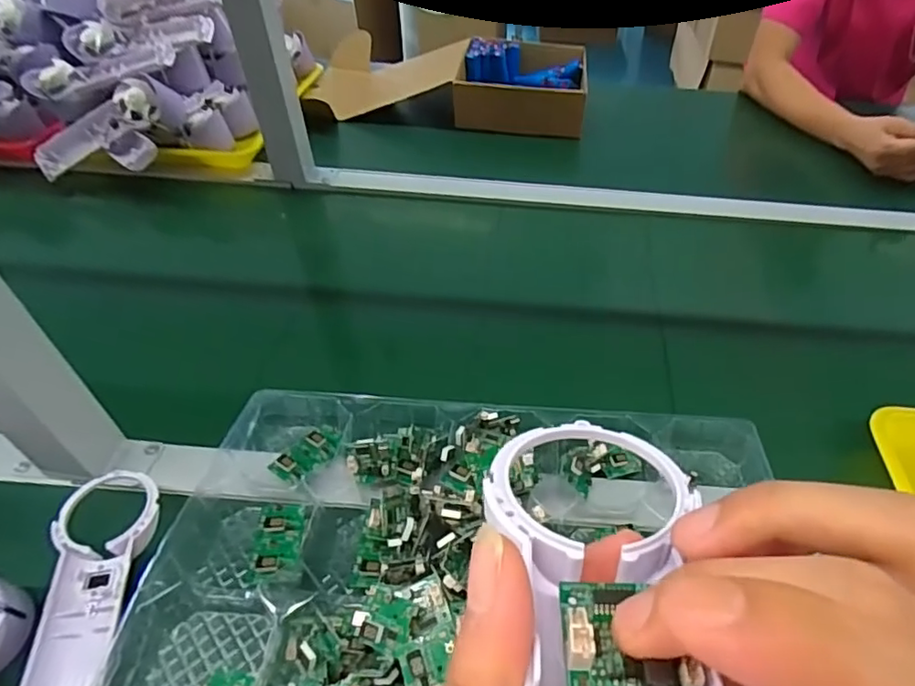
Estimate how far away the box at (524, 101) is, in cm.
92.2
